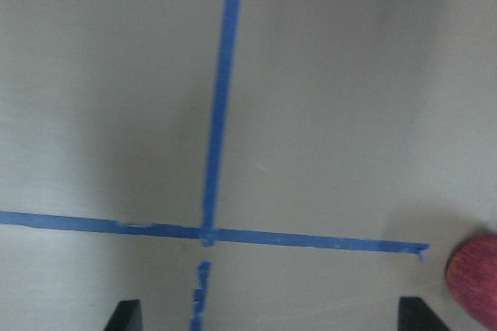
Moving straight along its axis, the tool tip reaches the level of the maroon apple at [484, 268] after 0.159m.
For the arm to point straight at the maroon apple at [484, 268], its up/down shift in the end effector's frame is 0.047m down.
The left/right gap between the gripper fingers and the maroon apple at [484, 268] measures 0.178m to the right.
